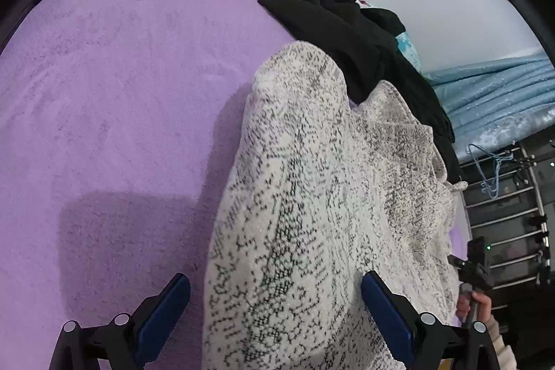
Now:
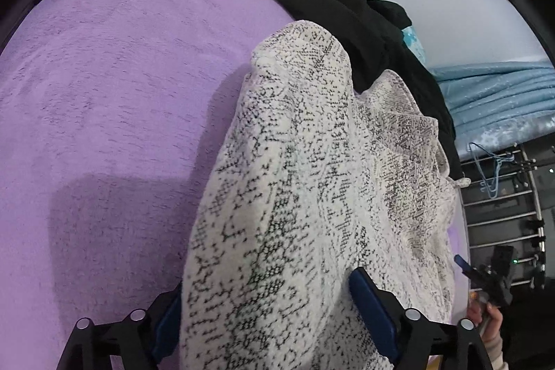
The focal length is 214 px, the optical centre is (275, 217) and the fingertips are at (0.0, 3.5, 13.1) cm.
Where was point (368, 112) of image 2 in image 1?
[365, 124]
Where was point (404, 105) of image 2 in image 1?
[399, 115]
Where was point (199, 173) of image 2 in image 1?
[210, 191]
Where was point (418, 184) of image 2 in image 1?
[415, 191]
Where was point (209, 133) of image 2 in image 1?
[217, 153]
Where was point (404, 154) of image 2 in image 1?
[402, 163]
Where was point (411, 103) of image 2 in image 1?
[406, 112]
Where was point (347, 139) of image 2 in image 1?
[341, 154]
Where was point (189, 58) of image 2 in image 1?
[193, 79]
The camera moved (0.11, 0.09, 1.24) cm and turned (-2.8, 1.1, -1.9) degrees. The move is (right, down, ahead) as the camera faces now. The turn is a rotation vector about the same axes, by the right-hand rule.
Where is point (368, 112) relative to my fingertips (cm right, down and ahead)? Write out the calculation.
In image 1: (365, 124)
Lens distortion: too large to triangulate
Depth: about 21.4 cm
Right of the camera: about 11.2 cm
Down from the camera: about -12.5 cm
Offset = (right, down, depth) - fingertips = (11.2, -12.5, 21.4) - (0.0, 3.5, 13.1) = (11.2, -16.0, 8.3) cm
Is that point where the fingertips would close? no
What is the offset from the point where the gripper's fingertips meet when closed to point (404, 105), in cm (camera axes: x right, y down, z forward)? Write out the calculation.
In image 1: (399, 115)
Lens distortion: too large to triangulate
Depth: about 19.9 cm
Right of the camera: about 15.8 cm
Down from the camera: about -13.8 cm
Offset = (right, down, depth) - fingertips = (15.8, -13.8, 19.9) - (0.0, 3.5, 13.1) = (15.8, -17.3, 6.8) cm
Is that point where the fingertips would close? no
